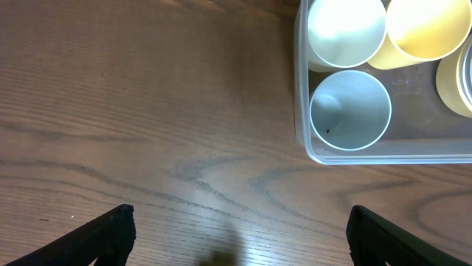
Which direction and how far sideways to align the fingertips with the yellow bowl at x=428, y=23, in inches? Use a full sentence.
I need to move sideways to line up with the yellow bowl at x=428, y=23, and the move is 7.7 inches to the right.

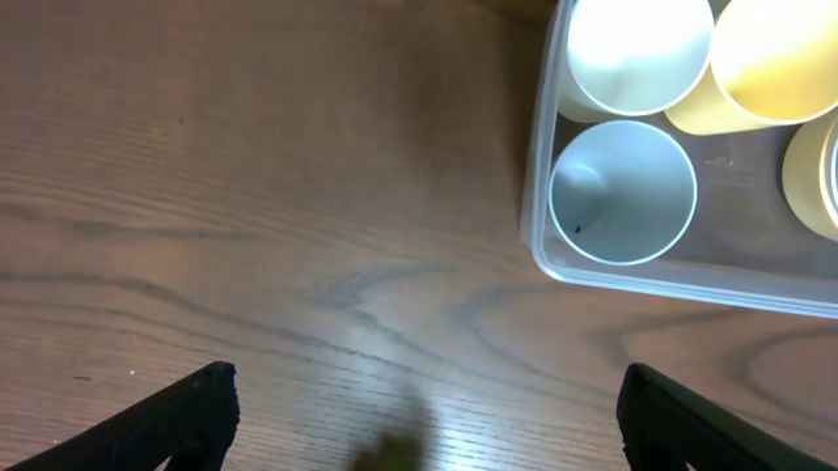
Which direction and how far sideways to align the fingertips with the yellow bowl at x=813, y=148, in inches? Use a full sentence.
I need to move sideways to line up with the yellow bowl at x=813, y=148, and the move is 9.9 inches to the right.

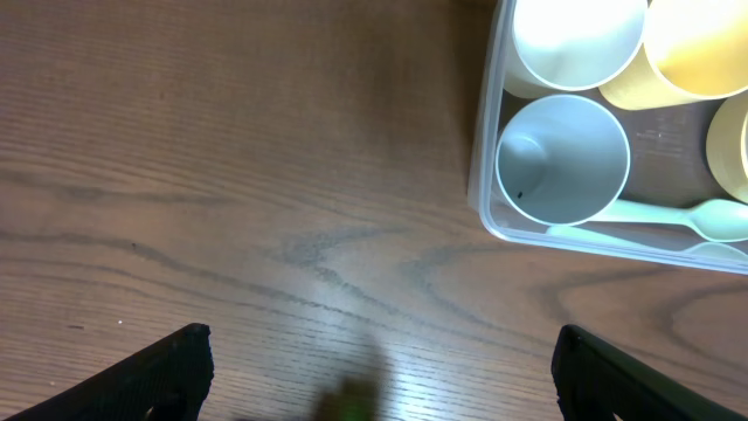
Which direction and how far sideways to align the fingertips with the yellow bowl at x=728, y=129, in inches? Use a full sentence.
I need to move sideways to line up with the yellow bowl at x=728, y=129, and the move is 10.0 inches to the right.

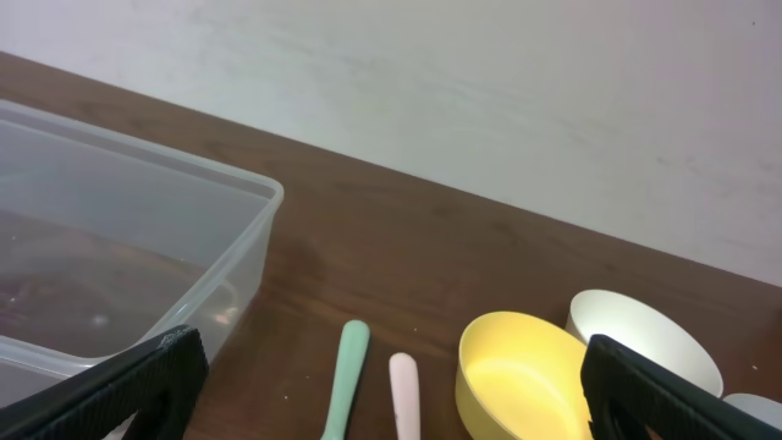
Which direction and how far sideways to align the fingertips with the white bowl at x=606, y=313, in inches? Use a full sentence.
I need to move sideways to line up with the white bowl at x=606, y=313, and the move is 8.4 inches to the right.

